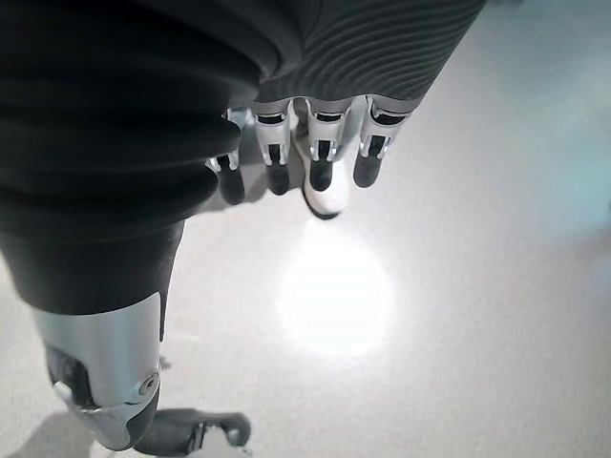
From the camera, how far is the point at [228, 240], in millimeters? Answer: 641 millimeters, roughly.
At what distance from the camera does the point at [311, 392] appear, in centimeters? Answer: It's 56.2 centimeters away.
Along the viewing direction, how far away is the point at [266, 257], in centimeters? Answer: Roughly 63.8 centimeters.
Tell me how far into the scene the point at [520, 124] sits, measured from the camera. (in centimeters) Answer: Its depth is about 79.7 centimeters.
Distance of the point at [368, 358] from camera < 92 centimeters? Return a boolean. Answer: true
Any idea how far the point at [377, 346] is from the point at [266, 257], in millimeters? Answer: 292 millimeters or so.
